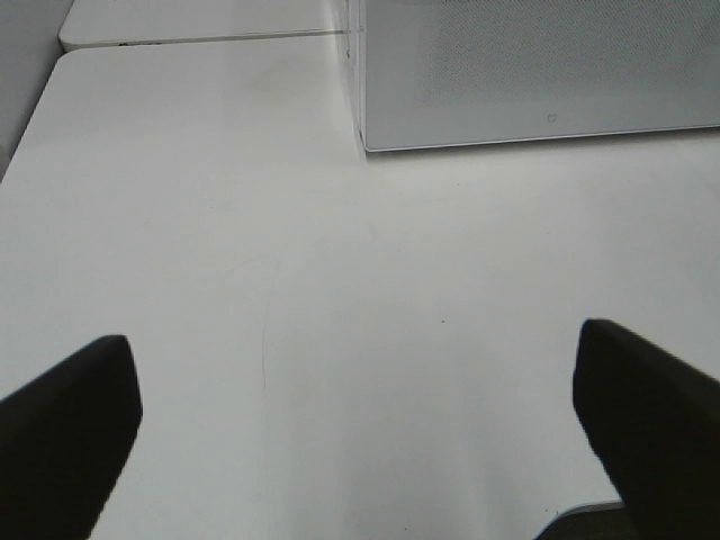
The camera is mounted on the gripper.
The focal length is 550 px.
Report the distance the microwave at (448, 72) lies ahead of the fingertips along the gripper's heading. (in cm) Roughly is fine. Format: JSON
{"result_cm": 39}

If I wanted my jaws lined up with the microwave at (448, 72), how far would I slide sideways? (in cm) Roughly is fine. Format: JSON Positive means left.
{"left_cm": -8}

